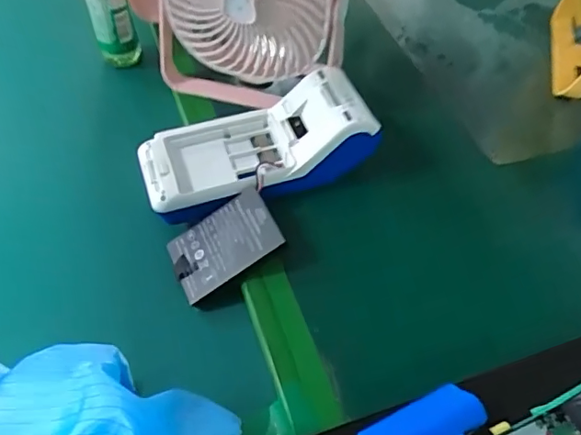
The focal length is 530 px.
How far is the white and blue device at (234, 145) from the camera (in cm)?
42.7
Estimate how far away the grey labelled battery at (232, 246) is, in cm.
39.3
